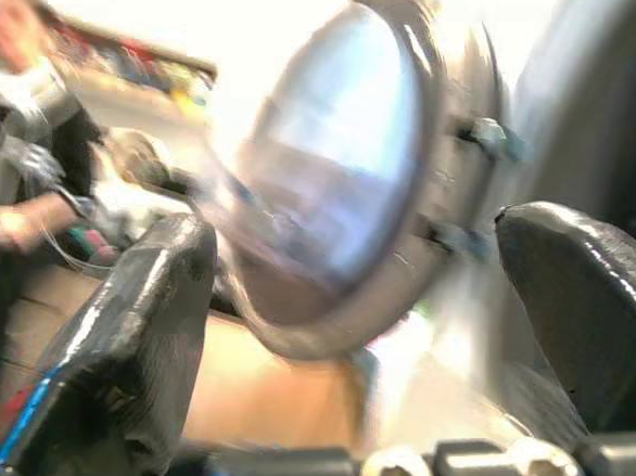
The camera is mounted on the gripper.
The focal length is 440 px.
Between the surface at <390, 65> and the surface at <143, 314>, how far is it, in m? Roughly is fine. 0.36 m
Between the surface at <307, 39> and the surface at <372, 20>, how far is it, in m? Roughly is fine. 0.13 m
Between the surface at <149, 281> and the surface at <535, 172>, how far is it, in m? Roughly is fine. 0.31 m
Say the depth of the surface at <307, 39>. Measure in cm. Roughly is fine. 52 cm
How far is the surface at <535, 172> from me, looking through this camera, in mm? 316 mm
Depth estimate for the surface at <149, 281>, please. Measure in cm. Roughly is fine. 7 cm
